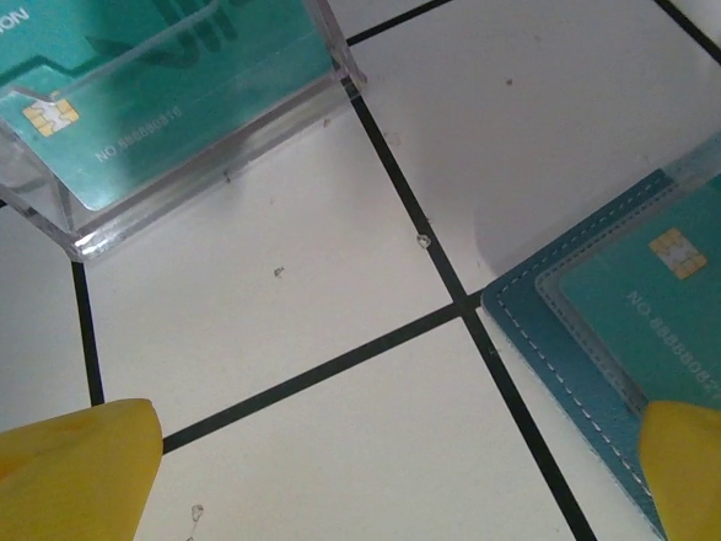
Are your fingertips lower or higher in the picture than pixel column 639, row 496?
Higher

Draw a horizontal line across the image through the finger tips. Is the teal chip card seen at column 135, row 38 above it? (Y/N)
Y

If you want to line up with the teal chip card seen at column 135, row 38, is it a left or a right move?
Left

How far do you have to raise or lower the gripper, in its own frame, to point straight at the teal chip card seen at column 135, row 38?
Up 6.5 cm

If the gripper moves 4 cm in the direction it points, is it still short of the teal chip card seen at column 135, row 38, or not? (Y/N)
Y

